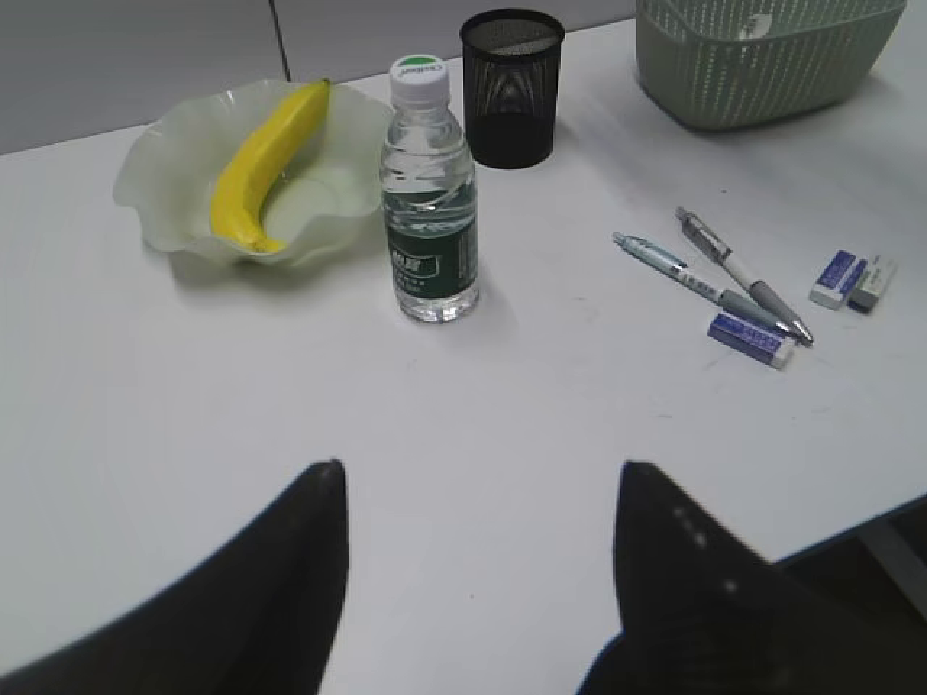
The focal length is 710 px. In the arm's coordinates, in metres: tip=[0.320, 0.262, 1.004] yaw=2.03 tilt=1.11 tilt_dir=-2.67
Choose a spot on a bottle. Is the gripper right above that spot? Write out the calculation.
Bottle: at (426, 165)
Where the gripper would land: below the image
Gap right in the image ≈ -0.028 m
Gap up in the image ≈ 0.277 m
Image right, in the arm's axes = (cos(yaw), sin(yaw)) = (cos(2.03), sin(2.03)) = (-0.443, 0.896)
Image up, in the arm's axes = (-sin(yaw), cos(yaw)) = (-0.896, -0.443)
Move = gap right × image right + gap up × image up = -0.028 × (-0.443, 0.896) + 0.277 × (-0.896, -0.443) = (-0.236, -0.148) m
Goal = tip + move = (0.320, 0.262) + (-0.236, -0.148) = (0.084, 0.114) m
Distance to move = √((-0.236)² + (-0.148)²) = 0.279 m
Lined up (within 0.02 m)? 0.279 ≥ 0.02, so no
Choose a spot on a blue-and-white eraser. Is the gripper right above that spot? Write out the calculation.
Blue-and-white eraser: at (748, 339)
Where the gripper would land: below the image
Gap right in the image ≈ 0.172 m
Gap up in the image ≈ 0.245 m
Image right, in the arm's axes = (cos(yaw), sin(yaw)) = (cos(2.03), sin(2.03)) = (-0.443, 0.896)
Image up, in the arm's axes = (-sin(yaw), cos(yaw)) = (-0.896, -0.443)
Move = gap right × image right + gap up × image up = 0.172 × (-0.443, 0.896) + 0.245 × (-0.896, -0.443) = (-0.296, 0.046) m
Goal = tip + move = (0.320, 0.262) + (-0.296, 0.046) = (0.024, 0.308) m
Distance to move = √((-0.296)² + 0.046²) = 0.300 m
Lined up (within 0.02 m)? 0.300 ≥ 0.02, so no
